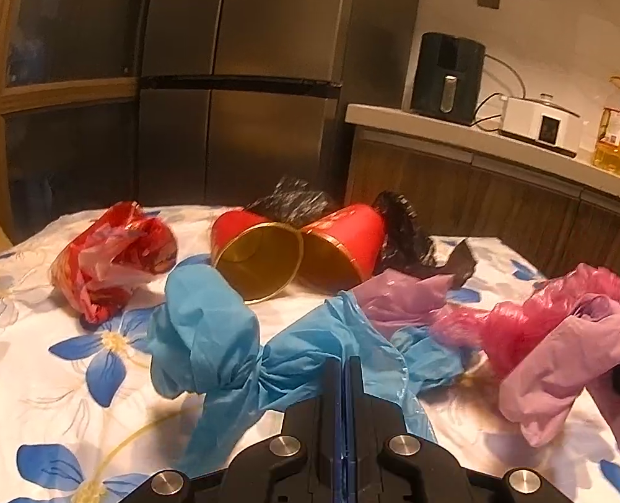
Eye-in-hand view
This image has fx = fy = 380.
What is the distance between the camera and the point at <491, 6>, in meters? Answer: 1.135 m.
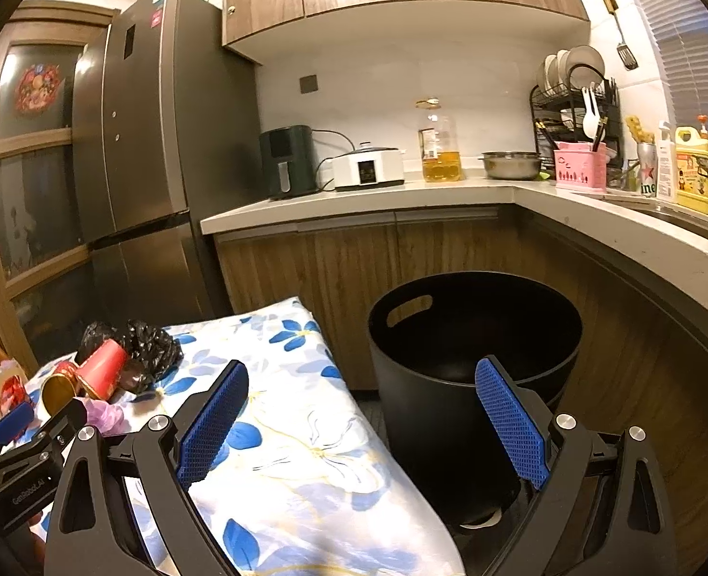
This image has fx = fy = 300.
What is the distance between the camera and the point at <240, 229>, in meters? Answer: 0.898 m.
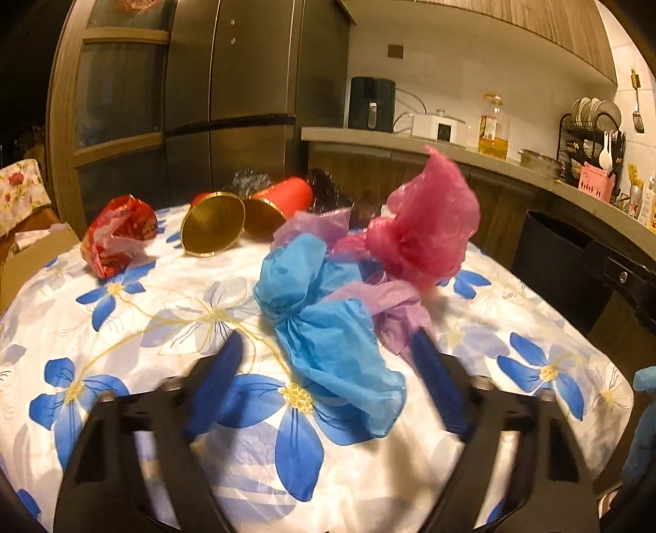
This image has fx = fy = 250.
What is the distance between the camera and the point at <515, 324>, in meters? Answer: 0.193 m.
